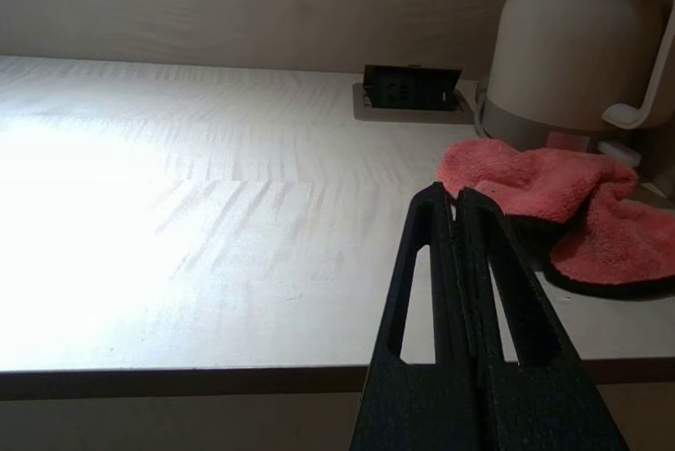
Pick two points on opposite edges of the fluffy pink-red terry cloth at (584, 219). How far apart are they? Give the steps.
Real size ≈ 17.9 cm
Edge pixels: (487, 139), (669, 289)
Size in pixels = √((669 − 487)² + (289 − 139)²) = 236 px
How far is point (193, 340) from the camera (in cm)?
27.4
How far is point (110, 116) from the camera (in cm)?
51.8
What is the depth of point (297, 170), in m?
0.454
